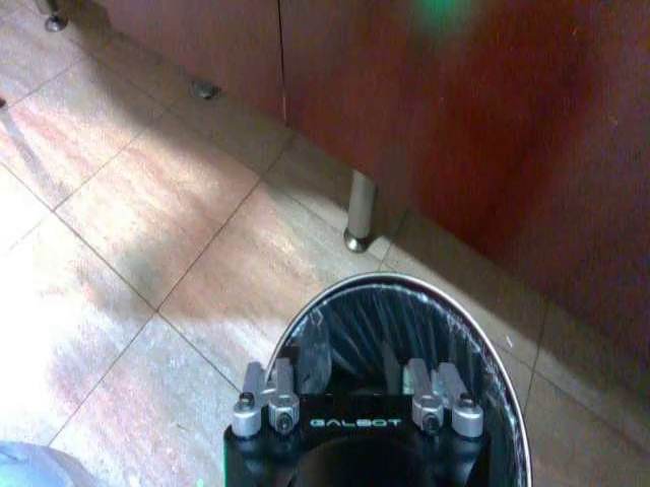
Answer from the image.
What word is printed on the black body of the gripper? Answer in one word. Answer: GALBOT
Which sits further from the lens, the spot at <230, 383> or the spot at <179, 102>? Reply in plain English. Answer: Probably the spot at <179, 102>.
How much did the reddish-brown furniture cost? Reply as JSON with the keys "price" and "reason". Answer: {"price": null, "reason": "The photo can't show what the furniture cost, and no price tag is visible."}
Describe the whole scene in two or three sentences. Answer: A black robot gripper with grey fingers is held over a round bin lined with a dark plastic bag. Behind it, a reddish-brown piece of furniture stands on short metal legs. The floor is covered in beige tiles, with bright light and shadows falling across it.
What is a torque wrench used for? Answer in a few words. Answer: Tightening bolts to a set torque
